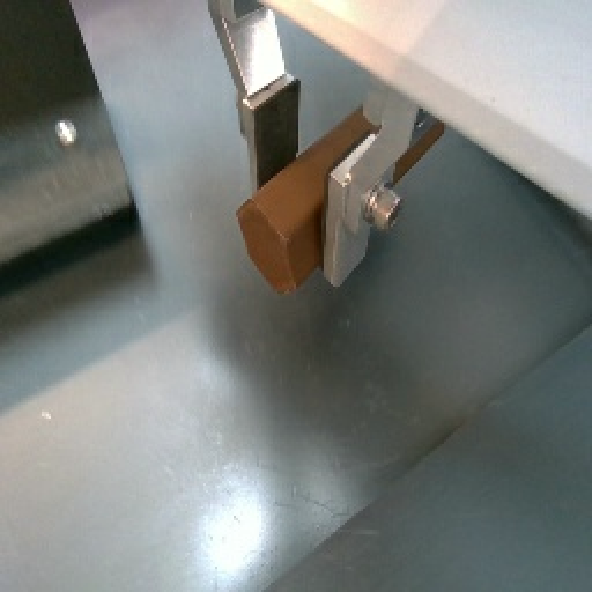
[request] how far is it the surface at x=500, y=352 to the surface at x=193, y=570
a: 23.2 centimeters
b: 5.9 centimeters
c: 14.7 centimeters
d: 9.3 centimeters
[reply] c
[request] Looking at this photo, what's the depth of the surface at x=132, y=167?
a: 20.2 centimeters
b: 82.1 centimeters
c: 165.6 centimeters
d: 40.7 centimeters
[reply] a
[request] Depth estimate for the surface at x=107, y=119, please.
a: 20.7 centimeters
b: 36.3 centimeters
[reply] a
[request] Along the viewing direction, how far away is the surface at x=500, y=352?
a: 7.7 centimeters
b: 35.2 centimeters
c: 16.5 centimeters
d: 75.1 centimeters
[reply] c
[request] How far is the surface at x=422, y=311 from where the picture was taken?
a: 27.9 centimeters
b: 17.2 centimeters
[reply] b
